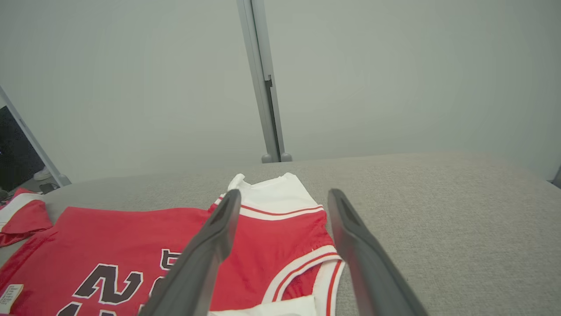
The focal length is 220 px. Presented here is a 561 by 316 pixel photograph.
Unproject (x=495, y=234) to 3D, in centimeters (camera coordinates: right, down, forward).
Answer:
(23.8, 6.6, 22.8)

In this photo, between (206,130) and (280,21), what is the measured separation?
0.41 metres

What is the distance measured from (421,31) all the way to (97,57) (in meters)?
0.98

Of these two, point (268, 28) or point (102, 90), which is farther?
point (102, 90)

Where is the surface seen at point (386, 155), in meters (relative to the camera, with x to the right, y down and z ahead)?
(0.208, -0.039, 0.421)

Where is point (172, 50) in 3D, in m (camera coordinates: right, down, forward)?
(-0.329, -0.381, 0.647)

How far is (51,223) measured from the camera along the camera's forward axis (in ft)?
1.17

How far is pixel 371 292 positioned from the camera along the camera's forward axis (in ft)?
0.20

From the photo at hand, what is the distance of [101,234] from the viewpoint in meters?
0.30

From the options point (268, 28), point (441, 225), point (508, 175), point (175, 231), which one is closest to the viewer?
point (441, 225)

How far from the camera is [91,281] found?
240 millimetres

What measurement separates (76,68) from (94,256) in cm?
78.4

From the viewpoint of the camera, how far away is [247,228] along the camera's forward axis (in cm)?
26.7

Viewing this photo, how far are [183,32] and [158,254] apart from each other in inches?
25.32

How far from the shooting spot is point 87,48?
0.67 m

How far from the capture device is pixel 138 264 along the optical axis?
9.81 inches

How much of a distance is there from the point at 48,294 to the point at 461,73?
952mm

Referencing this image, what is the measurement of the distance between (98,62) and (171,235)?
0.76 meters

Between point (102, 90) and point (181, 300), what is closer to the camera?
point (181, 300)

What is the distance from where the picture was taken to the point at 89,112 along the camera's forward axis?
0.78 metres

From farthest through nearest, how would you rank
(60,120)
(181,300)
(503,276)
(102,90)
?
1. (60,120)
2. (102,90)
3. (503,276)
4. (181,300)

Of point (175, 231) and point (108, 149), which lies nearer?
point (175, 231)

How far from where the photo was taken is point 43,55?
686mm
